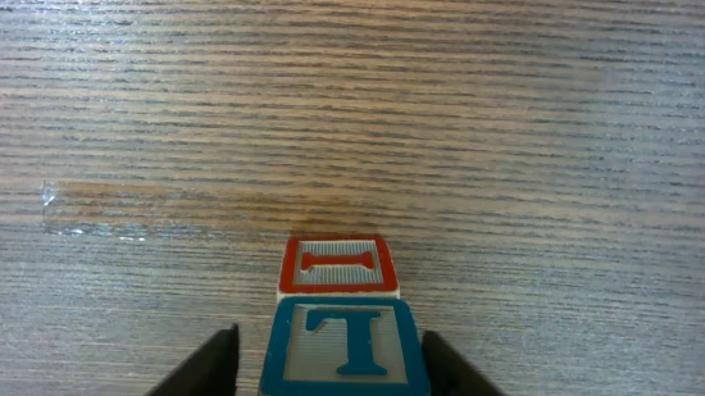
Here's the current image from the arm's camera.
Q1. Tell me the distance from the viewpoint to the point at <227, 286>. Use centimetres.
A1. 13.2cm.

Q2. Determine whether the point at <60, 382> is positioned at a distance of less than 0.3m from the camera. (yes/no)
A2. Yes.

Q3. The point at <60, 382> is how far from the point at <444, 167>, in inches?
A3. 6.1in.

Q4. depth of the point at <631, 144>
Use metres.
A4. 0.120m.

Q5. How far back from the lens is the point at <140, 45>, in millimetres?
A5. 105mm.

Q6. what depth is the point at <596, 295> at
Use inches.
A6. 5.5in.

